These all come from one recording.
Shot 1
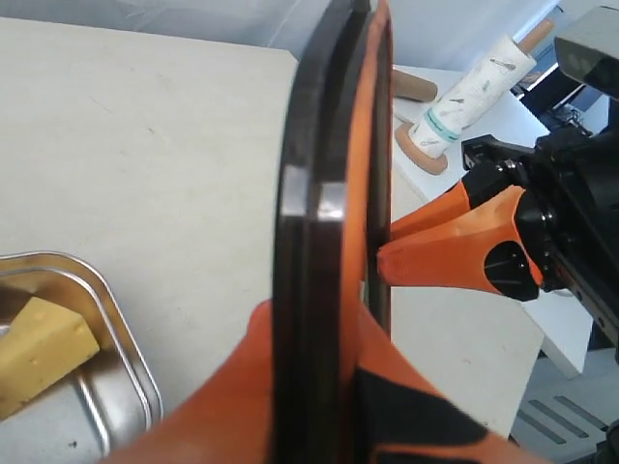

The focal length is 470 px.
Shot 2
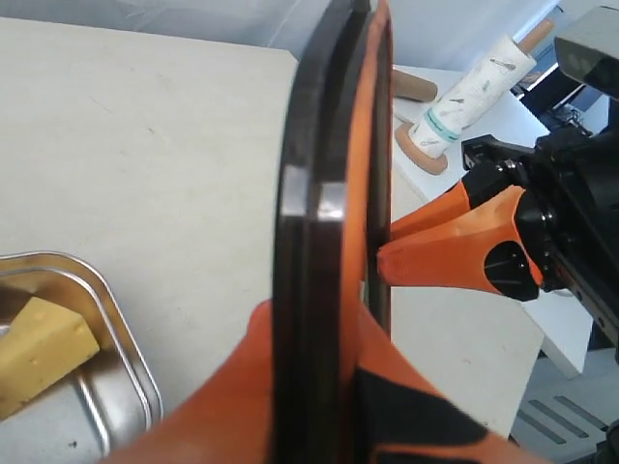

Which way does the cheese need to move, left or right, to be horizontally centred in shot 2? Right.
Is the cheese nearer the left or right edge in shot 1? Left.
